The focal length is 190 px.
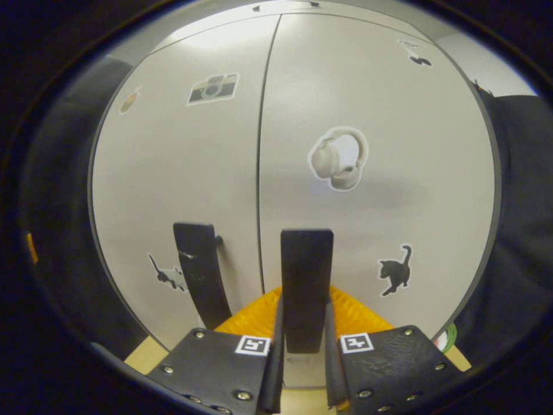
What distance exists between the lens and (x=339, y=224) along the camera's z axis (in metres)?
0.115

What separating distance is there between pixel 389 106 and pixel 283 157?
0.095m

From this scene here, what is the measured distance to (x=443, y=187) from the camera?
10.1 cm

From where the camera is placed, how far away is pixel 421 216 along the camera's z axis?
4.17 inches

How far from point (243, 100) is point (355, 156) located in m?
0.095

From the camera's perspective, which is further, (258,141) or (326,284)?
(258,141)

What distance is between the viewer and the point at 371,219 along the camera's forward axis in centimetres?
11.2

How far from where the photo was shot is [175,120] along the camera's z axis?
12.5 cm

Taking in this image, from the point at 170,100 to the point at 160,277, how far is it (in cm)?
18.8

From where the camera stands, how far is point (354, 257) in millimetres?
116

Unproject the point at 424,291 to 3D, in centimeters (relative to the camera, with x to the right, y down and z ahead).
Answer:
(12.9, 8.7, 10.9)

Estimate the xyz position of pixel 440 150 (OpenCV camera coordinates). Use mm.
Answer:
(129, -55, 98)

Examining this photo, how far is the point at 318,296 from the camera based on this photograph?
0.310 feet

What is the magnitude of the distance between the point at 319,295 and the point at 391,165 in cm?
10.8

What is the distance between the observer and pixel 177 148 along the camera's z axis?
4.95 inches

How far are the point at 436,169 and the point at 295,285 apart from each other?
0.461 feet

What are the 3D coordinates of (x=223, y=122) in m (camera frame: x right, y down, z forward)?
(-0.041, -0.070, 0.119)

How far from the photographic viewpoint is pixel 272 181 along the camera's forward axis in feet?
0.387

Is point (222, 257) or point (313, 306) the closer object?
point (313, 306)

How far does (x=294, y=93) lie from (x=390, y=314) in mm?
222
